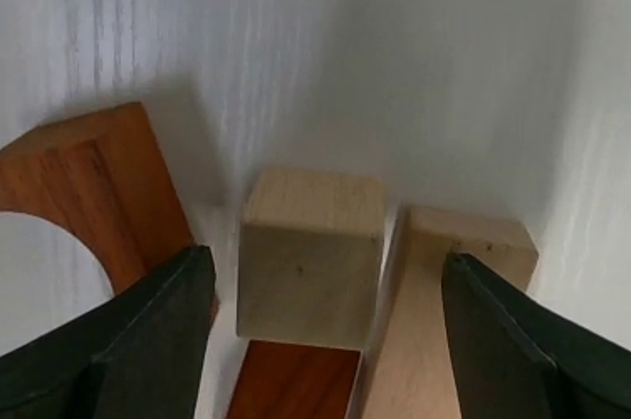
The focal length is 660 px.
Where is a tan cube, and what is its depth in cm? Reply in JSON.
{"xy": [312, 232], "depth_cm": 13.5}
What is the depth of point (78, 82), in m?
0.153
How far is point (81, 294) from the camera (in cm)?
17.4
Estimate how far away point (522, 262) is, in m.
0.149
